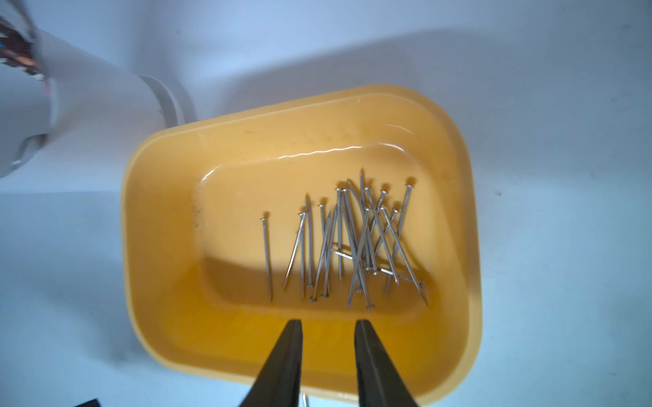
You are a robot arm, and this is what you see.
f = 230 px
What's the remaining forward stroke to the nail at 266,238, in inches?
4.4
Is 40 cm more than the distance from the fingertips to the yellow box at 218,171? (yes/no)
Yes
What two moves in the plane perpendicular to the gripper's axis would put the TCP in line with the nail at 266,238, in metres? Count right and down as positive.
-0.057, 0.035
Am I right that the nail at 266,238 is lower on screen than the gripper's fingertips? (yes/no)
No
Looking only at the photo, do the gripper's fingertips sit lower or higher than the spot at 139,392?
Higher
